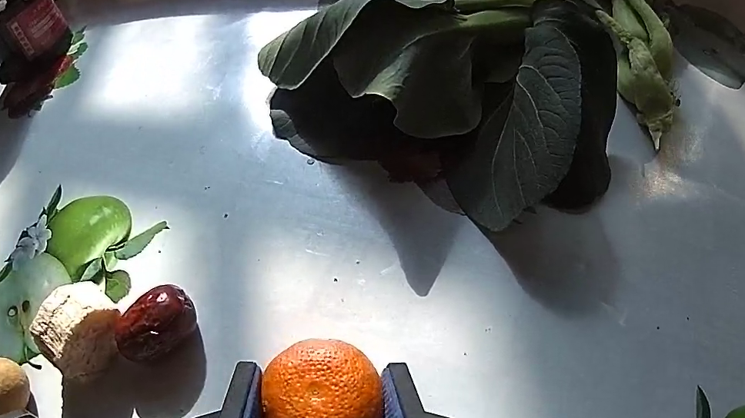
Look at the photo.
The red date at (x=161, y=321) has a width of 1.8 cm.
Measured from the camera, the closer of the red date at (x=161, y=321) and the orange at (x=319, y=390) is the orange.
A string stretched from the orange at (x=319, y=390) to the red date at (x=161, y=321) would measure 5.4 cm.
